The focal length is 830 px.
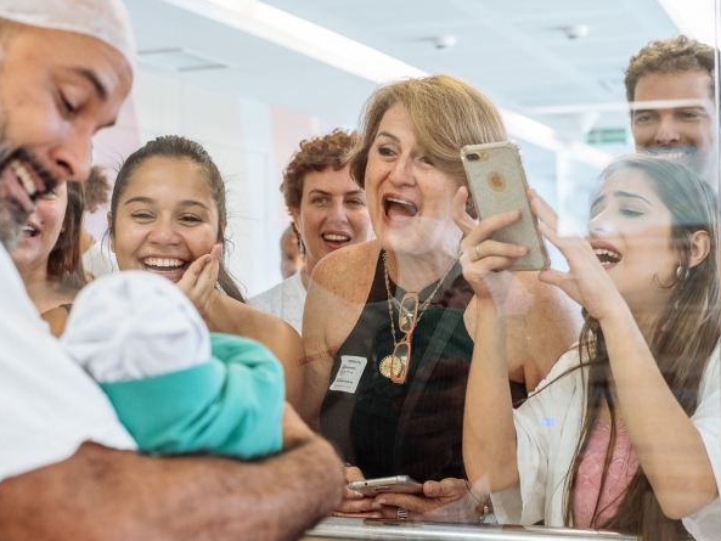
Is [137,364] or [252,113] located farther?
[252,113]

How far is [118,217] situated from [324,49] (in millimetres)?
403

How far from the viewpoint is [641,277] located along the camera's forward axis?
1190mm

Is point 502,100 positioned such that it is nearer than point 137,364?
No

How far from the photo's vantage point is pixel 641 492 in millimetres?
1205

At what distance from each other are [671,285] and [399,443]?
0.46 metres

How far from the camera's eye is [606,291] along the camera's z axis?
1175 millimetres

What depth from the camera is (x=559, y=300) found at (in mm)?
1188

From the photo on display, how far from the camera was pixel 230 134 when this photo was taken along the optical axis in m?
1.21

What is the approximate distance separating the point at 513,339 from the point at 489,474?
21 cm

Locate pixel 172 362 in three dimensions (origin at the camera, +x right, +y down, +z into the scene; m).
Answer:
(-0.20, 0.10, 0.87)

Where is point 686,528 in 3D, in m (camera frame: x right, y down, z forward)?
(0.48, 0.38, 1.20)

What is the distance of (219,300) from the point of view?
3.70ft

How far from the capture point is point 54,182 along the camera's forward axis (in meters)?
1.04

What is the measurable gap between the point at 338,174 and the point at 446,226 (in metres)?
0.18

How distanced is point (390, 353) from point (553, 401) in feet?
0.83

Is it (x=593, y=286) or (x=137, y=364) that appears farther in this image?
(x=593, y=286)

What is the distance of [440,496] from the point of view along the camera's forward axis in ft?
4.13

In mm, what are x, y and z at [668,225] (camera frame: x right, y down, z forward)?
(446, -65, 1188)

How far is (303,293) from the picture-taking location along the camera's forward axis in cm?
124

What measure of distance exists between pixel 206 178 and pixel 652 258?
65 centimetres
